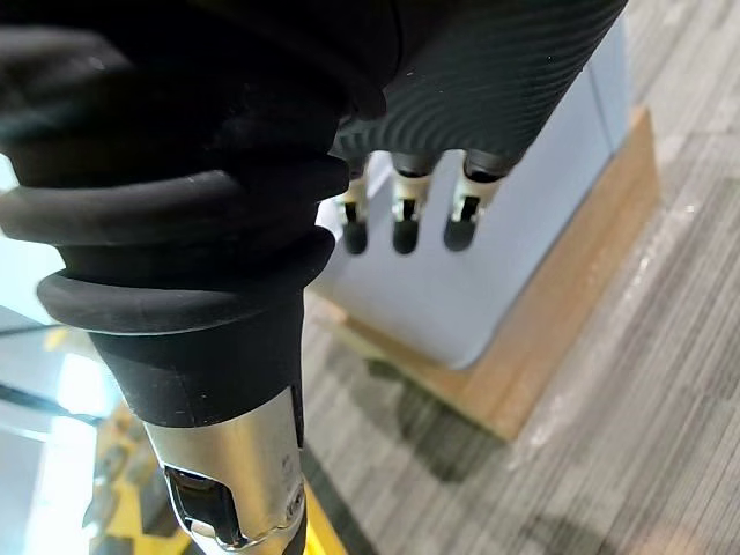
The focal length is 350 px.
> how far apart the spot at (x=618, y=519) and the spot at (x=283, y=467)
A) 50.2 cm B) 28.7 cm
A
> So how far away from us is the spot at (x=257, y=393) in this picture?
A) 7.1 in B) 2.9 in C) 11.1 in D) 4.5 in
B
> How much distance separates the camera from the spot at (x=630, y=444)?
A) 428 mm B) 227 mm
A
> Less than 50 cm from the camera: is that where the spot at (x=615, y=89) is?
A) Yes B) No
A
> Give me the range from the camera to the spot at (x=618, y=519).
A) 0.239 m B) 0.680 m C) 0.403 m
C
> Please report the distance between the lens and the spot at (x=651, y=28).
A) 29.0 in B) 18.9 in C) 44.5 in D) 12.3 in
A
